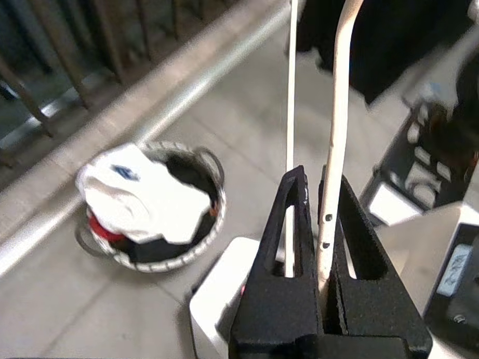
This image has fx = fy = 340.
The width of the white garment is 21 centimetres.
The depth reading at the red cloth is 87 centimetres.
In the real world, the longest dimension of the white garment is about 31 centimetres.
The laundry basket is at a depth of 90 centimetres.
